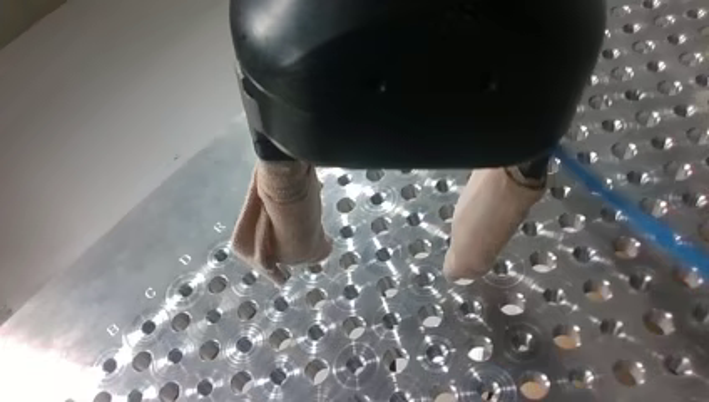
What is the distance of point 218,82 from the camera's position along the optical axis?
1.462 m

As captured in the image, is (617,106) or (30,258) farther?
(30,258)

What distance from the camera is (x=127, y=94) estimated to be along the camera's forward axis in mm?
1521

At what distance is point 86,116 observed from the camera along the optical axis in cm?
150.4

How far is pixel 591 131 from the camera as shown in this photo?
21.0 centimetres

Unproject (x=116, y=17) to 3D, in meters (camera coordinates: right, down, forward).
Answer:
(-0.869, -0.709, 1.816)

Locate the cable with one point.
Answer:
(636, 220)

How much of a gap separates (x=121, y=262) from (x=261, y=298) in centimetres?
7.6

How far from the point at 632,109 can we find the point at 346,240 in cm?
13.0

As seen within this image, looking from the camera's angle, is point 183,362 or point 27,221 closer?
point 183,362

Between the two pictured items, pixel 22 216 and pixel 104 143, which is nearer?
pixel 22 216

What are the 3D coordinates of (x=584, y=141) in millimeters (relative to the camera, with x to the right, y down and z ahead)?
(91, -31, 208)

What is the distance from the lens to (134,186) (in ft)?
4.231

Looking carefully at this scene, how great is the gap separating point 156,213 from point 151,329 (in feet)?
0.200

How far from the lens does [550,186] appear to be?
0.655 ft

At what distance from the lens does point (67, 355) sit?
0.688 ft

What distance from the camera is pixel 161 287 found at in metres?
0.218

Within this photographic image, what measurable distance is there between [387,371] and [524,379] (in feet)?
0.147
